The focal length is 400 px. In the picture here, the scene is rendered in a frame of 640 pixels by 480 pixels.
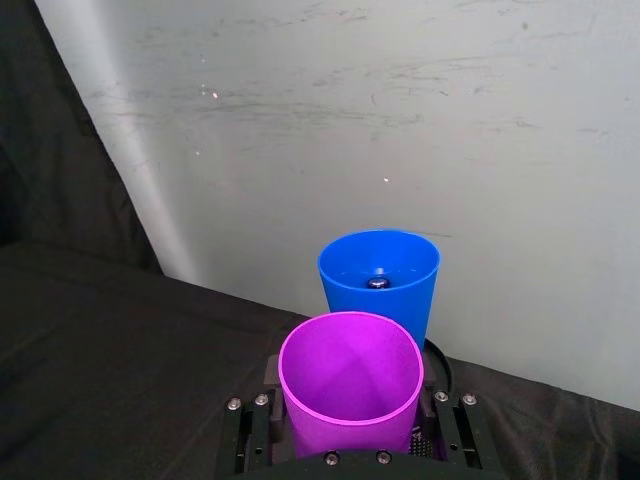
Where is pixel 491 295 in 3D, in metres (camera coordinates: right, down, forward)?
(0.289, 0.092, 0.659)

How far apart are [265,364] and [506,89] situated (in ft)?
1.45

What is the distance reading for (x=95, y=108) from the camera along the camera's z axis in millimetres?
881

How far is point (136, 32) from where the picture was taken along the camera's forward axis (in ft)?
2.38

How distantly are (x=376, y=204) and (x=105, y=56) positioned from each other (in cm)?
62.7

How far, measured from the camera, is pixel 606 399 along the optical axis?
0.66 m

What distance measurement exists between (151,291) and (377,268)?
38.2 centimetres

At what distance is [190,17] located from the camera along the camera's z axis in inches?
25.83

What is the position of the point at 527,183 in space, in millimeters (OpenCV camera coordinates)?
(287, -79, 540)

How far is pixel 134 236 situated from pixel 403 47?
2.267 ft

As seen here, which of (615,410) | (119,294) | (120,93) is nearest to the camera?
(615,410)

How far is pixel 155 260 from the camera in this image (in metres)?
0.97

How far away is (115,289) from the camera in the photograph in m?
0.53

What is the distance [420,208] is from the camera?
63.7 centimetres

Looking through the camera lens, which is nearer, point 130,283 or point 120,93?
point 130,283

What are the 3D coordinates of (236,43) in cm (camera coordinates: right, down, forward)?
(-13.5, -32.3, 64.0)

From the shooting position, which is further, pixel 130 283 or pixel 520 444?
pixel 130 283

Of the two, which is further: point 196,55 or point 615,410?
point 196,55

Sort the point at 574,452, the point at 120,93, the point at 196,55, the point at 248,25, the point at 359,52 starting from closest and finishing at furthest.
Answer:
the point at 574,452 < the point at 359,52 < the point at 248,25 < the point at 196,55 < the point at 120,93

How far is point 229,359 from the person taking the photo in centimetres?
39.7

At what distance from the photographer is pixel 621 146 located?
1.538 ft

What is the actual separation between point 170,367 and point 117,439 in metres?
0.08

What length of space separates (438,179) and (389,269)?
404 millimetres
